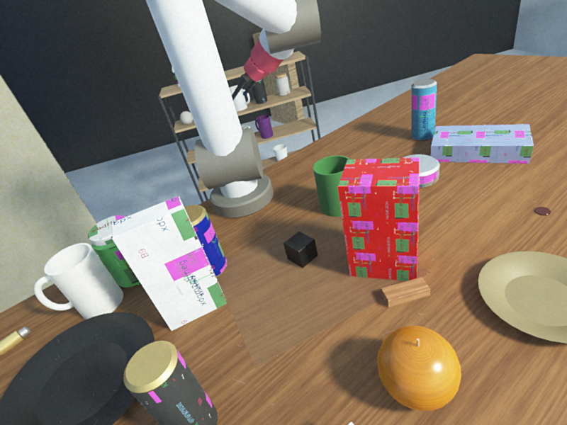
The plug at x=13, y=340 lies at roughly 56.7 centimetres from the camera.
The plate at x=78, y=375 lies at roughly 49.8 centimetres from the camera.
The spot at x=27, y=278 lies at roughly 202.4 centimetres from the camera.
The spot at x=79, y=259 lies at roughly 59.5 centimetres from the camera.
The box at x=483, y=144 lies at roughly 70.3 centimetres from the camera.
